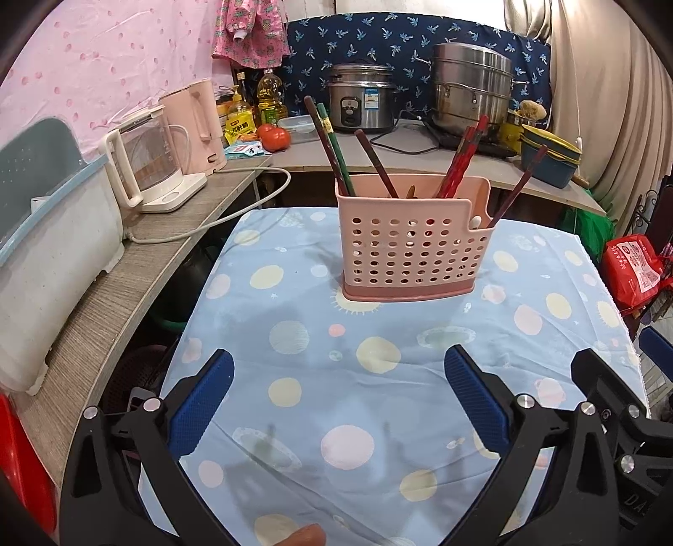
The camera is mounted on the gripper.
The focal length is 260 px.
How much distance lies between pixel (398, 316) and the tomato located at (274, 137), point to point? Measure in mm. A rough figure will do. ~646 millimeters.
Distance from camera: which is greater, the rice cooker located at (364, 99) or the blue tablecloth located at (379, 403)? The rice cooker.
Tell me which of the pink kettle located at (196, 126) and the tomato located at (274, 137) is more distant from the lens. The tomato.
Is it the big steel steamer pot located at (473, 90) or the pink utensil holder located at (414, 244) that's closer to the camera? The pink utensil holder.
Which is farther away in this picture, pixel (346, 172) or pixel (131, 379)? Pixel (131, 379).
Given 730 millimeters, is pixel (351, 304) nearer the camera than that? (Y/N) Y.
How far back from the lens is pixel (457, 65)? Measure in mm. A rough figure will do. ~513 millimeters.
